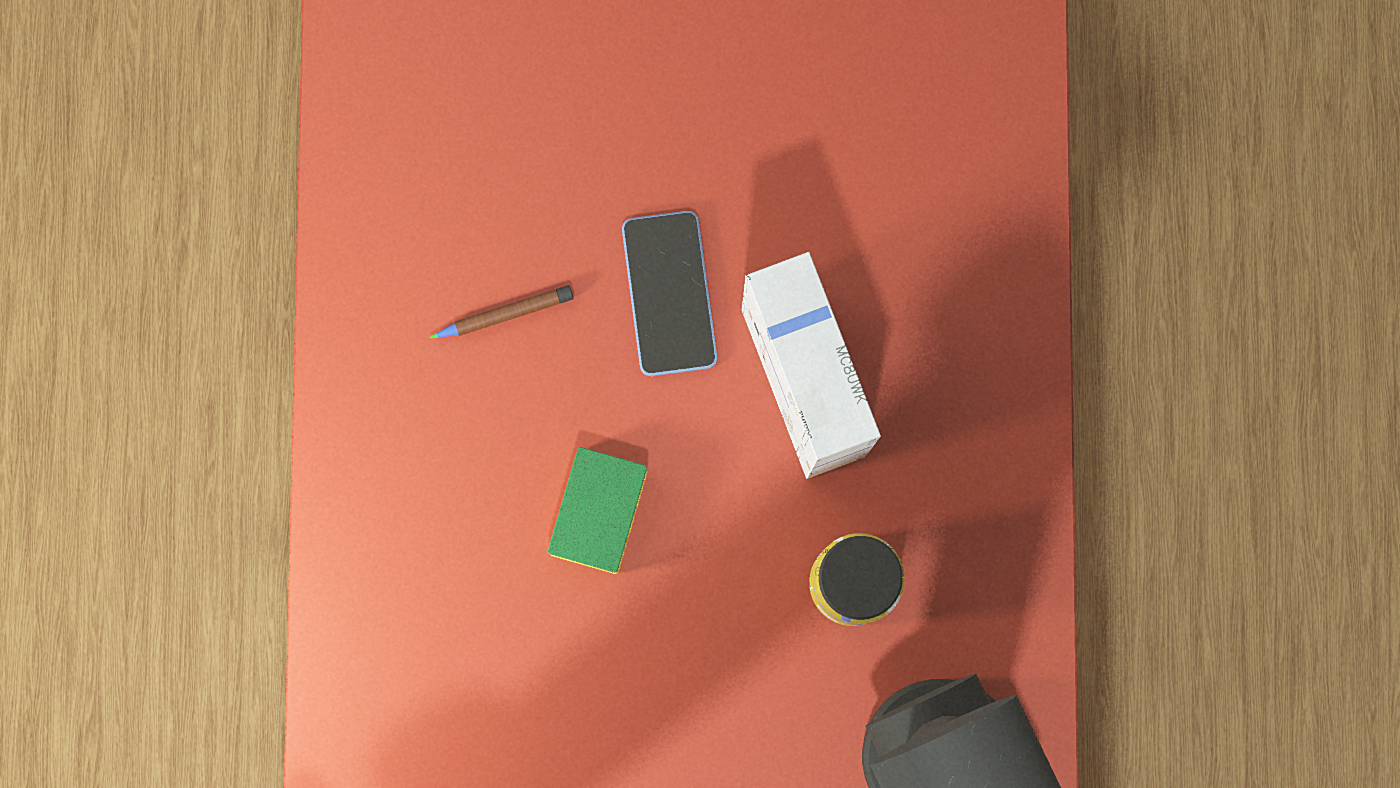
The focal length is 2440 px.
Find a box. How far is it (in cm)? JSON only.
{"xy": [808, 365], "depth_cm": 202.8}
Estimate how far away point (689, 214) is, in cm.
223.3
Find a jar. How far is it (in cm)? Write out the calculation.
Position in the image: (857, 580)
Edges: (811, 594), (901, 564)
Size in the image = sqrt((901 - 811)^2 + (594 - 564)^2) = 95 px
Physical size: about 8.2 cm
Distance from the camera = focal length * physical size / size in the image = 2440 * 8.2 / 95 = 210.6 cm
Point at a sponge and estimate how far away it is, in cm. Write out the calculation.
Position in the image: (598, 510)
Edges: (582, 564), (613, 456)
Size in the image = sqrt((613 - 582)^2 + (564 - 456)^2) = 112 px
Physical size: about 10.1 cm
Distance from the camera = focal length * physical size / size in the image = 2440 * 10.1 / 112 = 220.0 cm
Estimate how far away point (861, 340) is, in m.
2.23
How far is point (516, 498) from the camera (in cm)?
221.1
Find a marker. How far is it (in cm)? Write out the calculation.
Position in the image: (507, 312)
Edges: (430, 337), (571, 292)
Size in the image = sqrt((571 - 430)^2 + (337 - 292)^2) = 148 px
Physical size: about 13.5 cm
Distance from the camera = focal length * physical size / size in the image = 2440 * 13.5 / 148 = 222.6 cm
